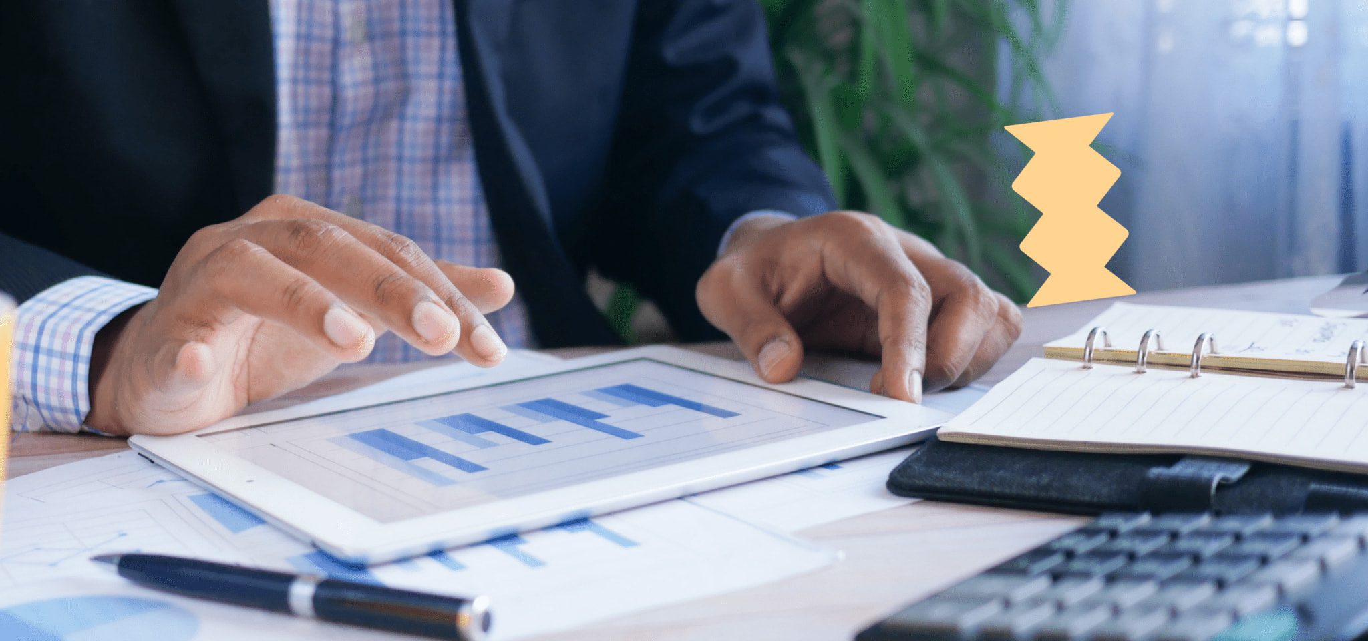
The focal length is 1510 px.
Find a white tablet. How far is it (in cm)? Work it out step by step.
Location: (526, 450)
Edges: (149, 457), (950, 416)
Size in pixels = sqrt((950 - 149)^2 + (457 - 416)^2) = 802 px
Real size: about 26.5 cm
Distance from the camera = focal length * real size / size in pixels = 1510 * 26.5 / 802 = 49.9 cm
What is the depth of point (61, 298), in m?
0.593
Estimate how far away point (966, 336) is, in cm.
57.8
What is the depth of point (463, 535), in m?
0.421
